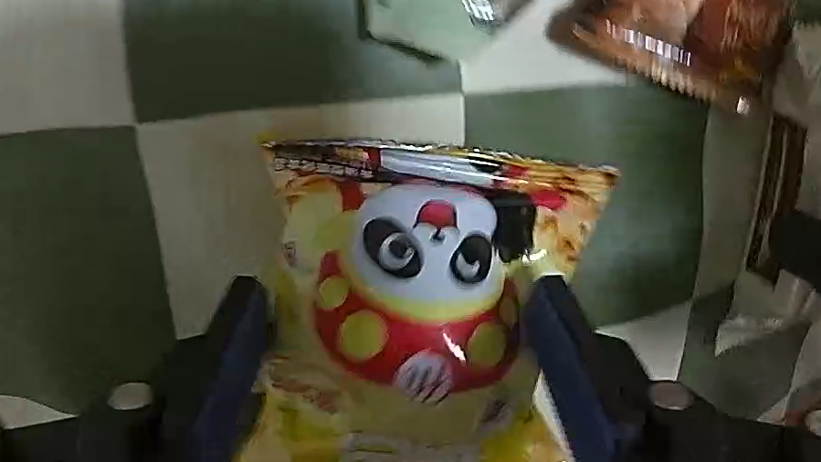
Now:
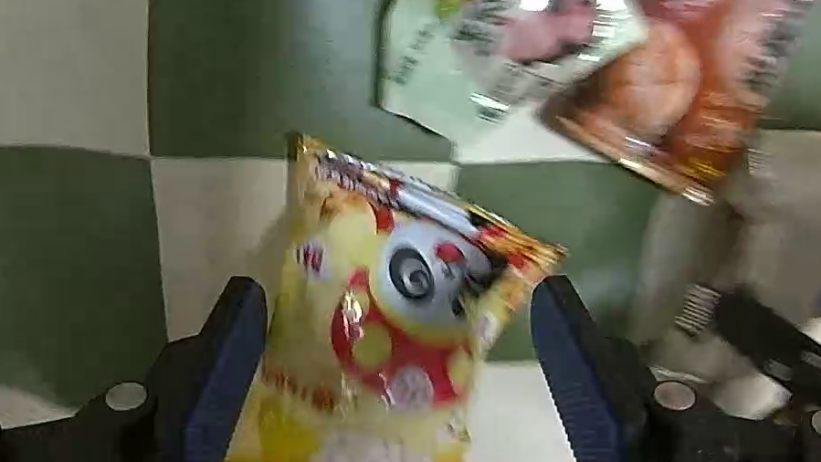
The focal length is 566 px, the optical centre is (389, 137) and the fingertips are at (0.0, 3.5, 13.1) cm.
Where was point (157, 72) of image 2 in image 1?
[134, 35]
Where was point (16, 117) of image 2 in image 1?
[4, 105]
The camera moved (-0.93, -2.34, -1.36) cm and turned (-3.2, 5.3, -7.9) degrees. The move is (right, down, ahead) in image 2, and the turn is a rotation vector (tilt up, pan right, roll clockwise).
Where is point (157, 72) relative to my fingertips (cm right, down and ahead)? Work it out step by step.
In image 1: (134, 35)
Lens distortion: significant, but it mostly cancels in the depth
With the camera's turn undone = (134, 35) rotated by (3.2, -5.3, 7.9) degrees = (84, -44)
Shift in y = -44 - 72 = -116 px
Pixels from centre = -44 - 137 = -181 px
Depth = (focal length × move down - pixels from centre × move ahead) / shift = (566 × (-2.34) - (-181) × (-1.36)) / (-116) = (-1324.44 - 246.16) / (-116) = -1570.6 / (-116) = 13.5 cm
Right of the camera ≈ -5.9 cm
Down from the camera ≈ -1.6 cm
Offset = (right, down, depth) - fingertips = (-5.9, -1.6, 13.5) - (0.0, 3.5, 13.1) = (-5.9, -5.1, 0.4) cm
Between the fingers? no
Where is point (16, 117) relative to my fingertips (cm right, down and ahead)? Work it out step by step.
In image 1: (4, 105)
Lens distortion: too large to triangulate
Depth ≈ 12.4 cm
Right of the camera ≈ -9.7 cm
Down from the camera ≈ -0.5 cm
Offset = (right, down, depth) - fingertips = (-9.7, -0.5, 12.4) - (0.0, 3.5, 13.1) = (-9.7, -4.0, -0.7) cm
Between the fingers? no
